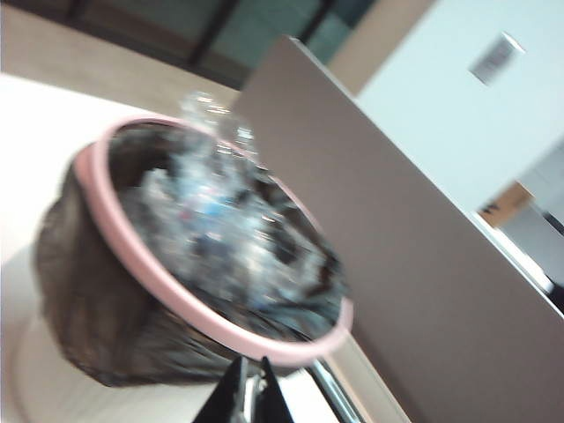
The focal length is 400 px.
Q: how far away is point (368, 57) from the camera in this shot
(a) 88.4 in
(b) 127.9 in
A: a
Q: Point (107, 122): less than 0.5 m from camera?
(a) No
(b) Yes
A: a
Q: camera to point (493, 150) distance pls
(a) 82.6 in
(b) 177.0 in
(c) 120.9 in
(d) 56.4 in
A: a
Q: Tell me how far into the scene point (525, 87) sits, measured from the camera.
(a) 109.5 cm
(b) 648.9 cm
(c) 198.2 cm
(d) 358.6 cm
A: c
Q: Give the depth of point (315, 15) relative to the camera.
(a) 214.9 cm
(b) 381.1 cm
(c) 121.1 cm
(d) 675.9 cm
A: b
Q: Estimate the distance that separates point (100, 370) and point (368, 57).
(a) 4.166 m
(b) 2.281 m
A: b
